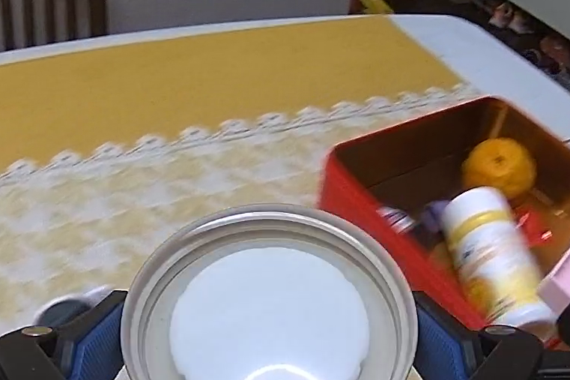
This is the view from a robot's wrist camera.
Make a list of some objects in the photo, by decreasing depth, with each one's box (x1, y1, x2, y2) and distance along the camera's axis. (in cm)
orange fruit: [462, 138, 536, 200]; 37.5 cm
white yellow bottle: [441, 187, 556, 340]; 30.5 cm

